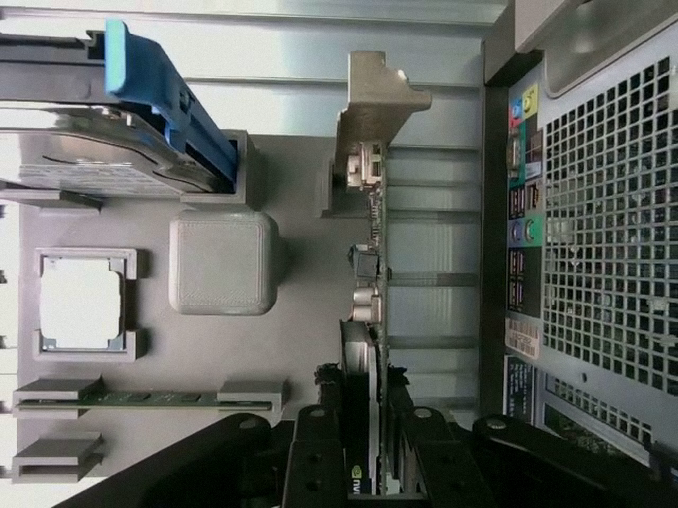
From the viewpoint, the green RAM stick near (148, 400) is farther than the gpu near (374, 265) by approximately nine centimetres.
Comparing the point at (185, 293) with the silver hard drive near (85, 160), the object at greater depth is the silver hard drive near (85, 160).
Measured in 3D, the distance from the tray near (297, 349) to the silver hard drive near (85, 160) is sixteen centimetres.
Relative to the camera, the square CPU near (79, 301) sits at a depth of twenty-four centimetres.
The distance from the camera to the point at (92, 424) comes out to twenty-five centimetres.
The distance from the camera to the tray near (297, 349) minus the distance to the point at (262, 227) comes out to fourteen centimetres.
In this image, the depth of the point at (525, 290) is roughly twenty-three centimetres.
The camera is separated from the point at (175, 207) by twenty-five centimetres.
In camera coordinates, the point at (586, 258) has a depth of eighteen centimetres.
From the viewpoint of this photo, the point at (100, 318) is twenty-four centimetres away.
